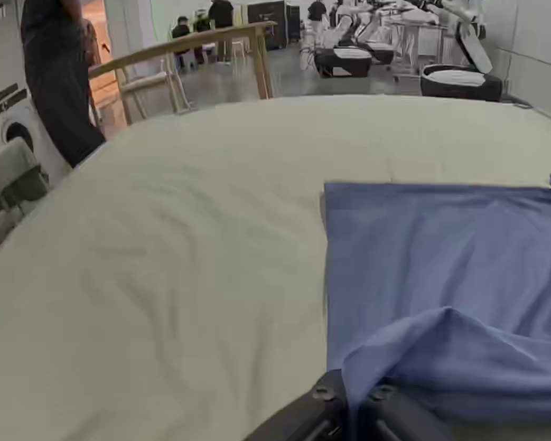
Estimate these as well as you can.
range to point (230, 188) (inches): 21.0
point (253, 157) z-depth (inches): 24.8
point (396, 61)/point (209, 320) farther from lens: point (396, 61)
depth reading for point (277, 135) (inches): 28.3
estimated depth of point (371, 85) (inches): 120.4
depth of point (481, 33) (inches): 70.9
